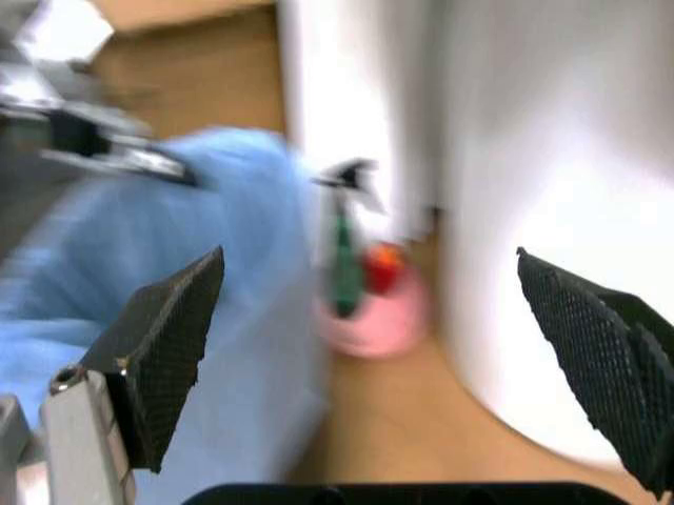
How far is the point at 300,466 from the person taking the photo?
0.469 m

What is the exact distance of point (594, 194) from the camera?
0.302m

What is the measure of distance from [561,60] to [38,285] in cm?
44.3

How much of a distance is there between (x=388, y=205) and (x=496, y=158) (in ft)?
1.151

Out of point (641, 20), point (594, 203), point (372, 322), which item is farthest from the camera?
point (372, 322)

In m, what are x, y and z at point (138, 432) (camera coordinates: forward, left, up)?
(0.071, 0.041, -0.028)

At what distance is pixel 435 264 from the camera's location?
69.9 centimetres

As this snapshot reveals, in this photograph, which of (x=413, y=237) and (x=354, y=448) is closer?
(x=354, y=448)

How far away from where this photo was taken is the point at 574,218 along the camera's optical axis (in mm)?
318

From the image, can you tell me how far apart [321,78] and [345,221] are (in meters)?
0.188

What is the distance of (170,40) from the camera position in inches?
23.50

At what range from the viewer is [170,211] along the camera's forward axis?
34.3 centimetres

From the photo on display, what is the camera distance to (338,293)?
63.1 cm

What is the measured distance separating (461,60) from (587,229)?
17.8 cm

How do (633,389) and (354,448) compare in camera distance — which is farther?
(354,448)

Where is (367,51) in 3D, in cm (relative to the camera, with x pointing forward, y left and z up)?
(54.0, -5.4, 24.2)

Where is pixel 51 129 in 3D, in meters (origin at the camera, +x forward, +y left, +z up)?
(0.283, 0.236, 0.078)

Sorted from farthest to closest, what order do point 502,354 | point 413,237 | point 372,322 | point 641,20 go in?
point 413,237, point 372,322, point 502,354, point 641,20

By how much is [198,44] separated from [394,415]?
0.592 metres

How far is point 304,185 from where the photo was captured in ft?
1.038

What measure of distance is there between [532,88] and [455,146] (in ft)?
0.373

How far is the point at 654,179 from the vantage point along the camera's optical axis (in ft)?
0.918

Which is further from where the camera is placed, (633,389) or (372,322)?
(372,322)
